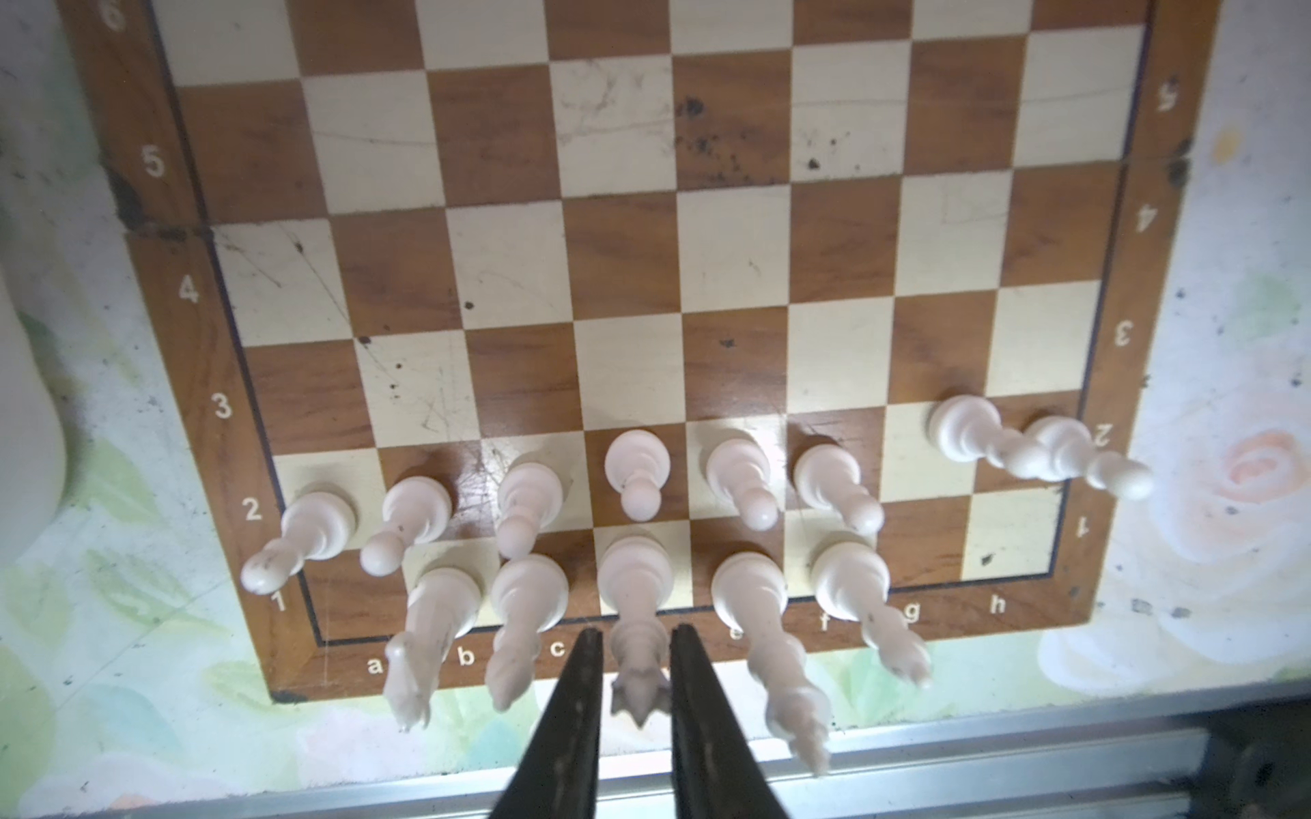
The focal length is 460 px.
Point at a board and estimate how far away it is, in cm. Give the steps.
Position in the image: (498, 231)
Edge pixels: (161, 350), (1148, 350)
Span in the image = 1148 − 161 = 987 px
Actual span ≈ 23.9 cm
Depth = focal length × actual span / span in the image = 460 × 23.9 / 987 = 11.1 cm
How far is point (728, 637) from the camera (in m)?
0.131
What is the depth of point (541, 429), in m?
0.114
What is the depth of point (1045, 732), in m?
0.170
